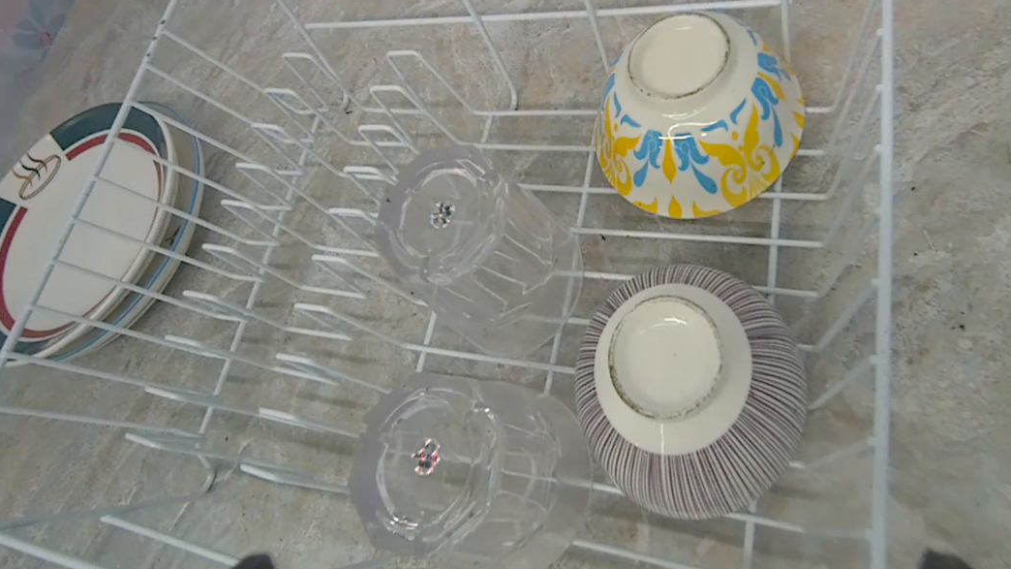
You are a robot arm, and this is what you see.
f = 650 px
Measuring sideways from the purplish striped bowl near (689, 387), which edge of the frame, left or right, could a ruler reach in the shortest distance?

right

In a 1x2 grid whose cells are indexed by increasing x, which cell contains the purplish striped bowl near (689, 387), column 1 or column 0?

column 1

If a curtain were drawn across the photo starting from the left edge, would the yellow-blue bowl near (699, 120) be hidden before the centre is?

no

